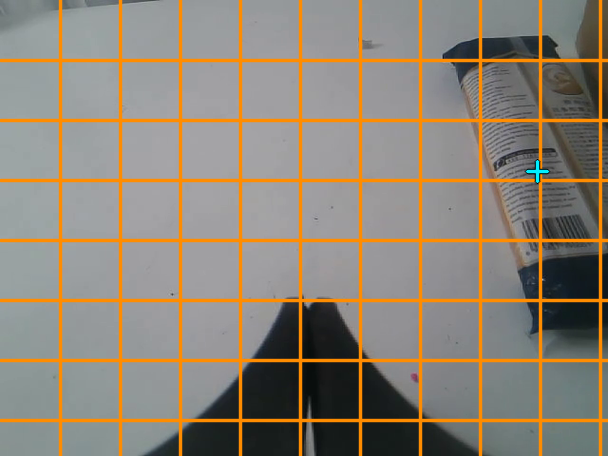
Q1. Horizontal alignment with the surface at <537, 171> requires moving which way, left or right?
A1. right

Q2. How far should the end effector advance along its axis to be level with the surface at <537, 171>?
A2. 20.2 cm

